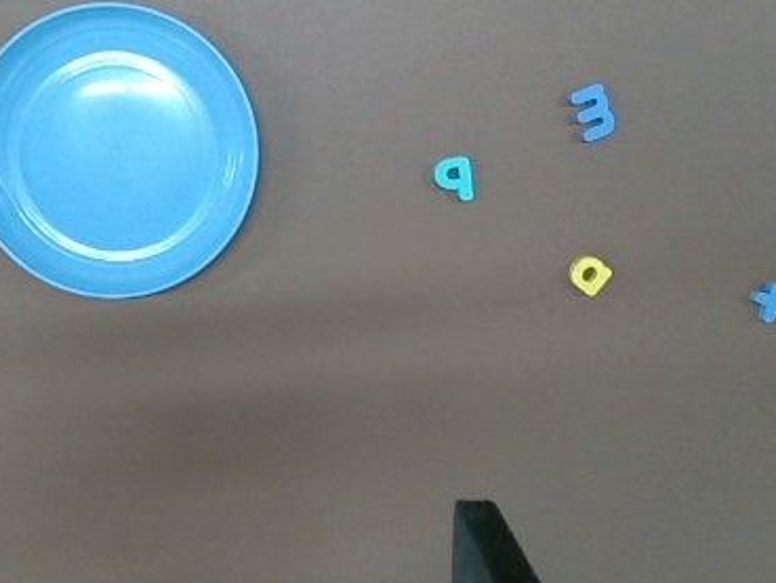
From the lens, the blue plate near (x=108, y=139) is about 56 cm away.
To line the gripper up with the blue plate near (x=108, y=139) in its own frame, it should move 10 cm left and 8 cm up.
